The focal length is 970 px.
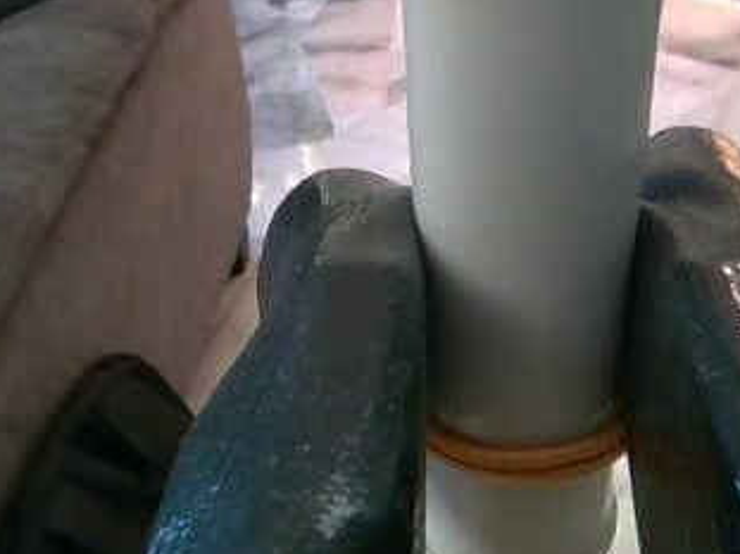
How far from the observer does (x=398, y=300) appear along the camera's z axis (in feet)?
0.24

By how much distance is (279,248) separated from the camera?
94 millimetres

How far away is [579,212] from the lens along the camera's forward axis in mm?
77

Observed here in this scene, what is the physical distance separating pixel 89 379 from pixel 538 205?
34.38 inches

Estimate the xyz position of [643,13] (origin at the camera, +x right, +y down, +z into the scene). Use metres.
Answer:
(0.021, -0.020, 0.070)

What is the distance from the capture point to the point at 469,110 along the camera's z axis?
0.240ft

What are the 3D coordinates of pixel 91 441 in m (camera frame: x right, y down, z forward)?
(-0.236, 0.138, 0.877)

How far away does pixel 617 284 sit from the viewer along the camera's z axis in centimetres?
8.4

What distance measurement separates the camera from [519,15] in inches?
2.64

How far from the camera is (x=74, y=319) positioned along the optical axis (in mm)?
909

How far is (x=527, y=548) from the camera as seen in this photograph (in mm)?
103

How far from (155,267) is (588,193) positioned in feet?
3.19

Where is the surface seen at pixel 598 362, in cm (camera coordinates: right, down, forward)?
(2.1, 0.8, 8.8)

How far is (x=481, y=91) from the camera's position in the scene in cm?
7.2
